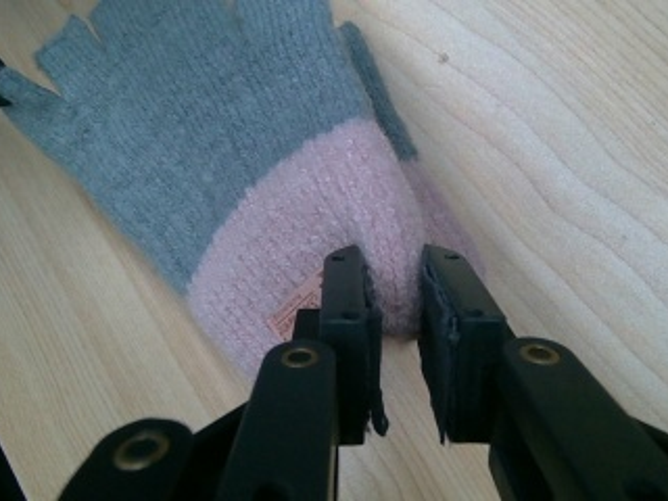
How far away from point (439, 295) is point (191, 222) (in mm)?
108

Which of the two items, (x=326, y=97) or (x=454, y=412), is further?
(x=326, y=97)

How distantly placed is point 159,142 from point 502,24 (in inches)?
5.34

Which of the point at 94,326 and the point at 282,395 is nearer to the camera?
the point at 282,395

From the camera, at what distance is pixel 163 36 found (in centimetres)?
17.0

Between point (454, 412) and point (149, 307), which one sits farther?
point (149, 307)

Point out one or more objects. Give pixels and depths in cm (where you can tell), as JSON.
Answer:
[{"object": "glove", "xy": [203, 126], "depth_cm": 16.4}, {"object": "pink cuff", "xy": [328, 197]}]

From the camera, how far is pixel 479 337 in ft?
0.236

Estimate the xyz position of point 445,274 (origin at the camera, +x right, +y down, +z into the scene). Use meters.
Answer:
(0.022, 0.005, 0.088)

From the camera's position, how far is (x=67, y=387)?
18.5 centimetres

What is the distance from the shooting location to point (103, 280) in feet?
0.619

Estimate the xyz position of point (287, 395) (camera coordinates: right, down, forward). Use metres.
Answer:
(-0.006, 0.020, 0.061)

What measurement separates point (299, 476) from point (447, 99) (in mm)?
153

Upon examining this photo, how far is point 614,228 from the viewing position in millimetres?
151

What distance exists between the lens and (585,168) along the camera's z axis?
0.156 m

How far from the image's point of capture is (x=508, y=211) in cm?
15.9

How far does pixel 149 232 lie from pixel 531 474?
0.149 m

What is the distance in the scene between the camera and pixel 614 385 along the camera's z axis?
0.476 ft
